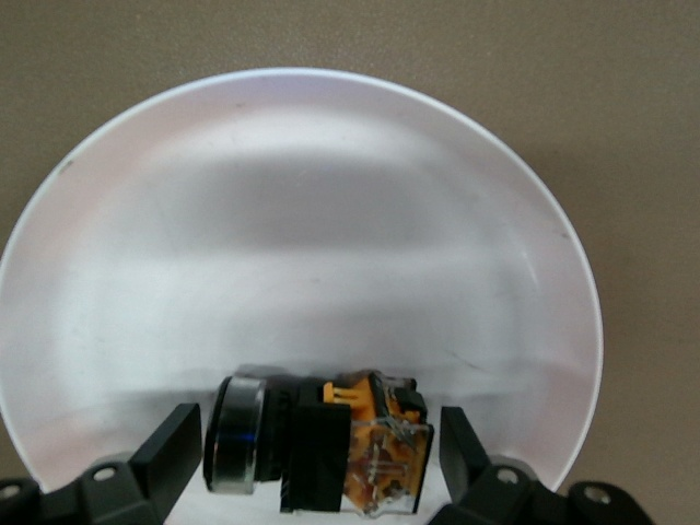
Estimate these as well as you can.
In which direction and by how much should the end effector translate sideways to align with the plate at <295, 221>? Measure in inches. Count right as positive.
-0.3
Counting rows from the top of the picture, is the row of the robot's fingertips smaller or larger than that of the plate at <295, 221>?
larger
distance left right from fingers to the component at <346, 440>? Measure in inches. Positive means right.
0.3
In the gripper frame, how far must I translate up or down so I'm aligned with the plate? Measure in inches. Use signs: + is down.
-3.0
